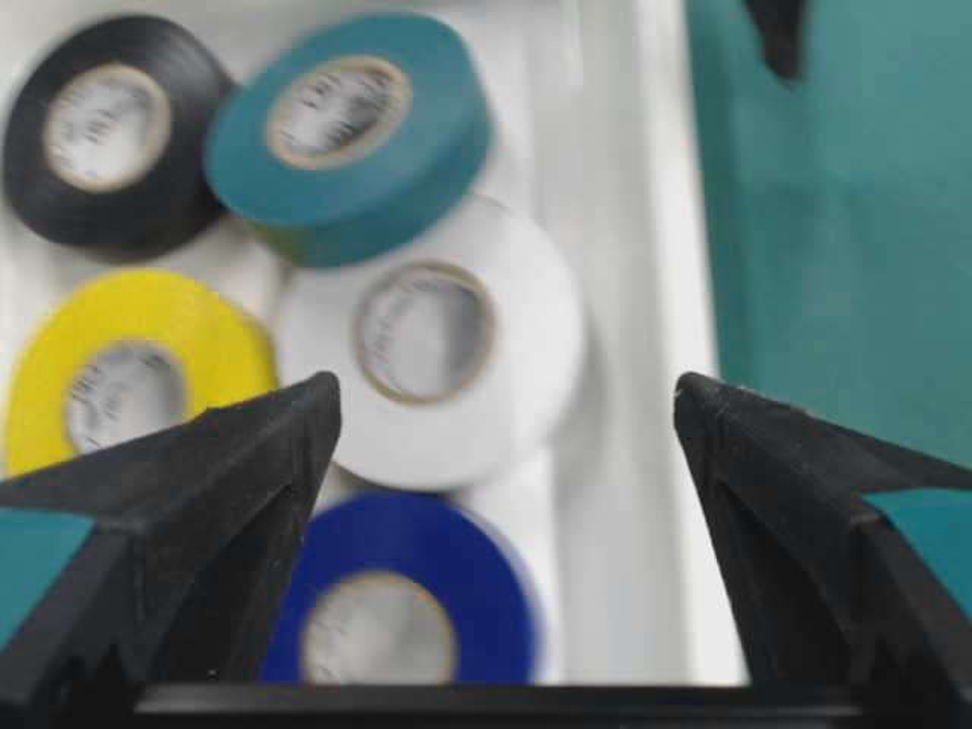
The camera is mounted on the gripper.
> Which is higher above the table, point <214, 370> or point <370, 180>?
point <370, 180>
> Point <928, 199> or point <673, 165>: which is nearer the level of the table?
point <928, 199>
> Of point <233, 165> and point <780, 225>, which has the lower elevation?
point <780, 225>
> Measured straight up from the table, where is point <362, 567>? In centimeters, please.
1.9 centimetres
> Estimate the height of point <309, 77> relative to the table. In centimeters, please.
2.8 centimetres
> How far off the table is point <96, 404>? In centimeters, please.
1.7 centimetres
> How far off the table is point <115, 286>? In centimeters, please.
1.8 centimetres
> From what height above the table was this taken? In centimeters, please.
24.5 centimetres
